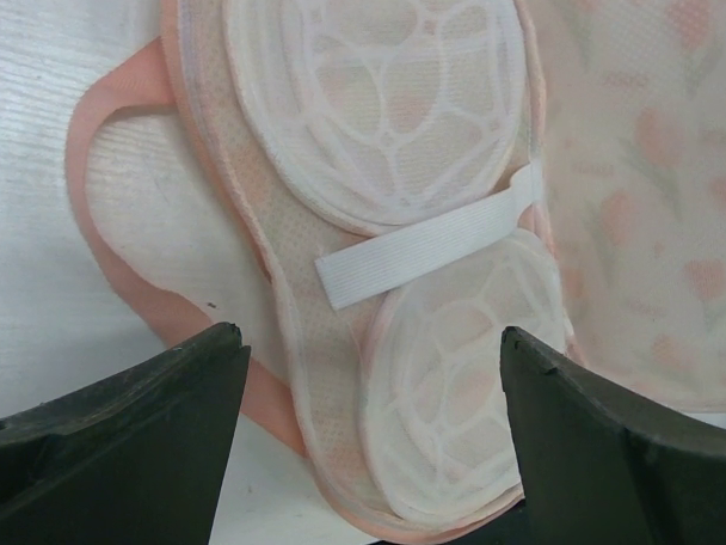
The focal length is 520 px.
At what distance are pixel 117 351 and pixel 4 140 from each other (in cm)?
7.8

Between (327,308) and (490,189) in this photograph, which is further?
(490,189)

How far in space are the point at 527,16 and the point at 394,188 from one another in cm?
12.6

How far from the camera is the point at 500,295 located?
0.270 metres

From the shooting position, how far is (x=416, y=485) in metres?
0.249

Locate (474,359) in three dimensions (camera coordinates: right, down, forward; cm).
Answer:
(6.1, 4.7, 28.0)

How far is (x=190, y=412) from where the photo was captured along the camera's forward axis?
0.110m

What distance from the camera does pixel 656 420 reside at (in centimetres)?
7.8

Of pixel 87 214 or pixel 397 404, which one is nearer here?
pixel 87 214

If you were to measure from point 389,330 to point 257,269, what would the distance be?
6.4 cm

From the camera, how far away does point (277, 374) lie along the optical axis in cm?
22.3

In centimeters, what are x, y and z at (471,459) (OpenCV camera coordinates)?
(5.8, 10.1, 27.4)

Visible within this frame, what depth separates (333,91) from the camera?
0.220 m

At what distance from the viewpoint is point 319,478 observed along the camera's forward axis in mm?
222

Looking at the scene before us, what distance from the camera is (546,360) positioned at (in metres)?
0.109

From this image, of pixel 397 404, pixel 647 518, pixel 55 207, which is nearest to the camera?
pixel 647 518

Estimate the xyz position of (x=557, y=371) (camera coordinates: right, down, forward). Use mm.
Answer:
(39, 20, 102)

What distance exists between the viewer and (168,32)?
0.179m

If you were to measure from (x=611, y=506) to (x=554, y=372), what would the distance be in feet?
0.109

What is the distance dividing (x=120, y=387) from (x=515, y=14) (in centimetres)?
25.9

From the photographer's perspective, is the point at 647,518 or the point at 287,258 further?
the point at 287,258

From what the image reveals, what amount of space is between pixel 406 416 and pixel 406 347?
0.121 ft

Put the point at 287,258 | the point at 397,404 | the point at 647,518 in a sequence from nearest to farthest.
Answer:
the point at 647,518 < the point at 287,258 < the point at 397,404
